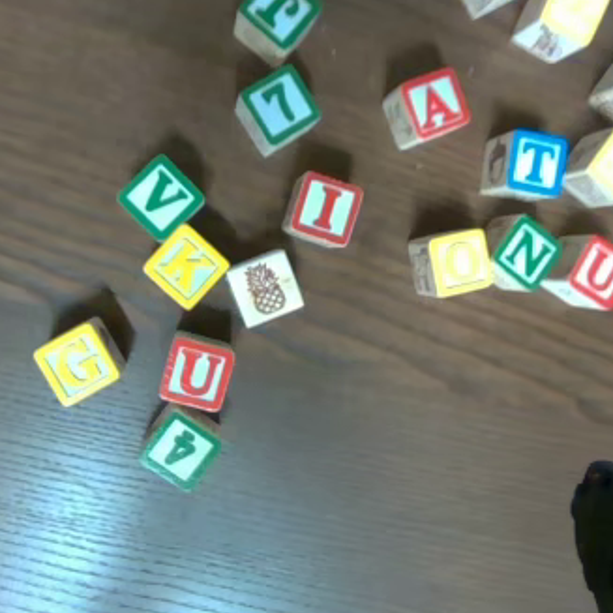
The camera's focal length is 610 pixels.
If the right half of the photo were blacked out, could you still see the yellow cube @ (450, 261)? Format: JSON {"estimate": "no"}
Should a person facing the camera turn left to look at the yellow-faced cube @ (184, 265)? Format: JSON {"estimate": "no"}
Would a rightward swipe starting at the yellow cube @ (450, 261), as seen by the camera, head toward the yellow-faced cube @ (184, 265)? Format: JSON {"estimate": "no"}
